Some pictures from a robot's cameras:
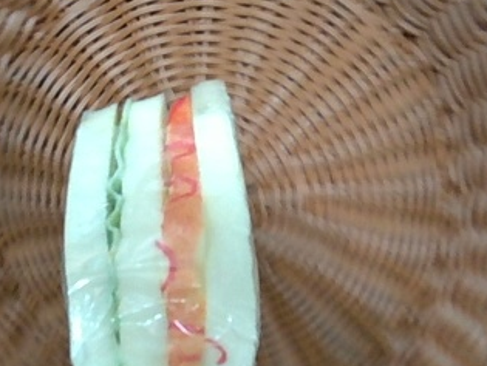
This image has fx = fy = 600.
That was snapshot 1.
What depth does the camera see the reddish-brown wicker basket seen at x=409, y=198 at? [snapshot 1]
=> 27.3 cm.
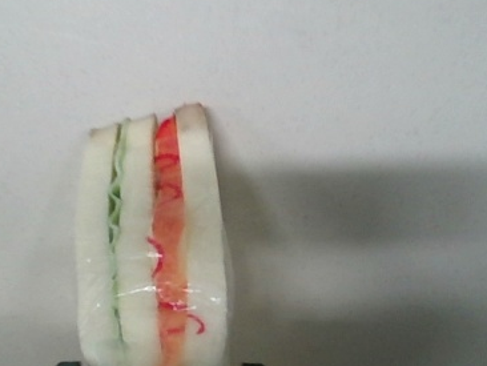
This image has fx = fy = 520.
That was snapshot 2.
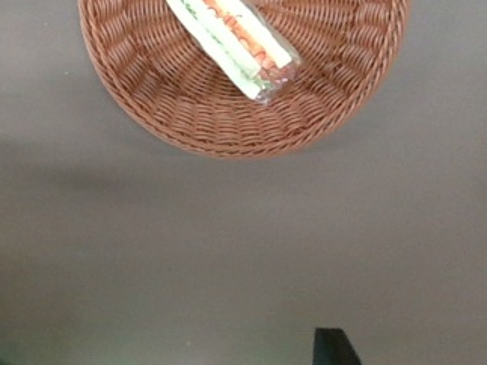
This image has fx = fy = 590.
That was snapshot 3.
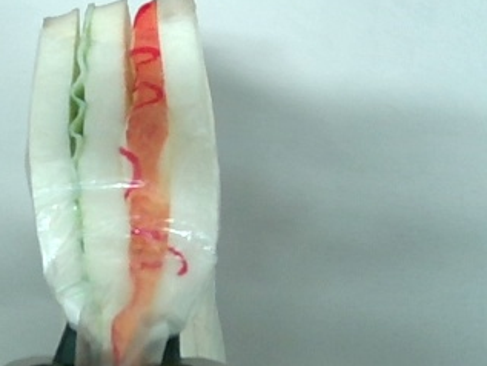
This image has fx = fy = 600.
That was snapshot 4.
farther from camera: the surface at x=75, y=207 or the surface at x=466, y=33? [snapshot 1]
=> The surface at x=466, y=33.
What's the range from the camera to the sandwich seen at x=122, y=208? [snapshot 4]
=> 14.3 cm.
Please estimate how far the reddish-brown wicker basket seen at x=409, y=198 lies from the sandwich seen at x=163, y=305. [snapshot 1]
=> 16.5 cm.
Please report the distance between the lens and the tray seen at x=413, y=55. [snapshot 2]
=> 19.8 cm.
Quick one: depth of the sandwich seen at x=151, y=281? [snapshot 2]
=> 15.5 cm.
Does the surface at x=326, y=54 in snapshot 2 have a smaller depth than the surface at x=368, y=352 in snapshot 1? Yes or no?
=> Yes.
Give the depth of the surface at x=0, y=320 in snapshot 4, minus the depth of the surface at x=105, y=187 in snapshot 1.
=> 16.4 cm.
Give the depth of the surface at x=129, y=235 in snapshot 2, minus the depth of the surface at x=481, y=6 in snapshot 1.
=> -7.3 cm.
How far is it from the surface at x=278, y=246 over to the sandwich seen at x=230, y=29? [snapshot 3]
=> 28.3 cm.
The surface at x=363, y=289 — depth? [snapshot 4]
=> 32.2 cm.
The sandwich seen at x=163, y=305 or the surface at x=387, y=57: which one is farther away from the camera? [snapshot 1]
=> The surface at x=387, y=57.
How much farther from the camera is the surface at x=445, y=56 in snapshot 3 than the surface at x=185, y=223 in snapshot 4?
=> 45.7 cm.
